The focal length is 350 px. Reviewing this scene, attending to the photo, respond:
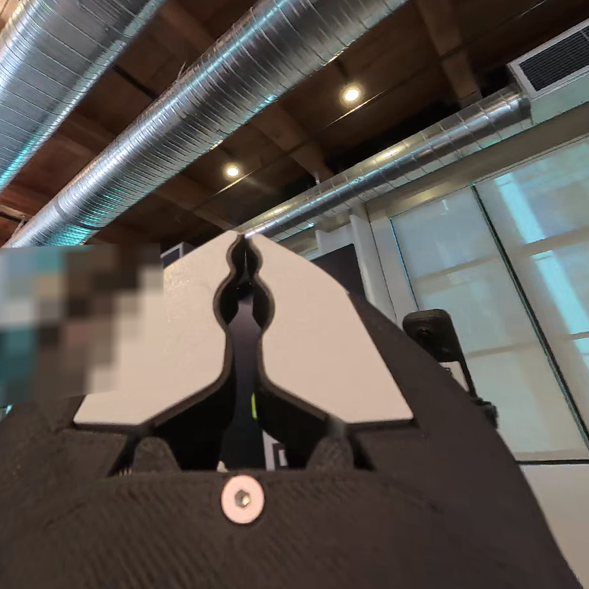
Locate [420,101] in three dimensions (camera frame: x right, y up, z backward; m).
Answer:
(1.039, 1.648, -2.956)

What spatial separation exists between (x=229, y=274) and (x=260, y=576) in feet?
0.228

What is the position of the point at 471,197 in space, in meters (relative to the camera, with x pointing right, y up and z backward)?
(1.458, 0.851, -3.120)

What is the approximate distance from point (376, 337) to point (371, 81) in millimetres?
3194

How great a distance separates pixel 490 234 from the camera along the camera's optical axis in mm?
3002

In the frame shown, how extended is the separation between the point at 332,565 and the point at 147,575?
0.075 ft

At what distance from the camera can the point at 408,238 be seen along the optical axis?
3.344 meters

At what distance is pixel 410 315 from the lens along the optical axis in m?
0.386

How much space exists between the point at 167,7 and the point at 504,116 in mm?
2195

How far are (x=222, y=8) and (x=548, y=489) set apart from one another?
3565 millimetres

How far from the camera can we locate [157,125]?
77.88 inches

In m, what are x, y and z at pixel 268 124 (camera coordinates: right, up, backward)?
(-0.212, 1.347, -2.620)

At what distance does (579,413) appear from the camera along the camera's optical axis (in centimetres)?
253.5

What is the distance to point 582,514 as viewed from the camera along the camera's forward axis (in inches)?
94.38

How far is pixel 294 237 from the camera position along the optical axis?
3824mm

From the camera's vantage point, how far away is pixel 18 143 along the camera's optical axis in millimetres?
1983

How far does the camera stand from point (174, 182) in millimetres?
3196

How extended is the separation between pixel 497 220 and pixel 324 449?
338.4 centimetres
